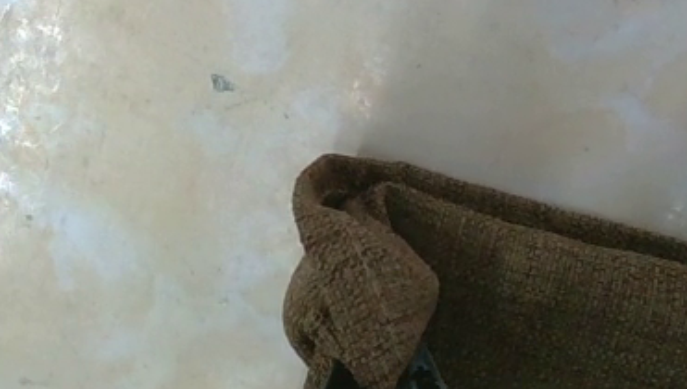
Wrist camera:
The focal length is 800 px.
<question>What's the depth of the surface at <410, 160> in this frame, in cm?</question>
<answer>~15 cm</answer>
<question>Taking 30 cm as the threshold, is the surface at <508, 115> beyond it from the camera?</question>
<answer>nope</answer>
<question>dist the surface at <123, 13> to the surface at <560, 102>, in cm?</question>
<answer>~8 cm</answer>
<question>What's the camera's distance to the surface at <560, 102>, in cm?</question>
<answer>~14 cm</answer>
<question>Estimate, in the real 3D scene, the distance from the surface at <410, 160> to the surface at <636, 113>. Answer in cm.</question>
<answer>~4 cm</answer>
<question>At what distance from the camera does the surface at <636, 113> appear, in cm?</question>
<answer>~14 cm</answer>
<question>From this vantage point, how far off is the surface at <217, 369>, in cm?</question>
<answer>~16 cm</answer>
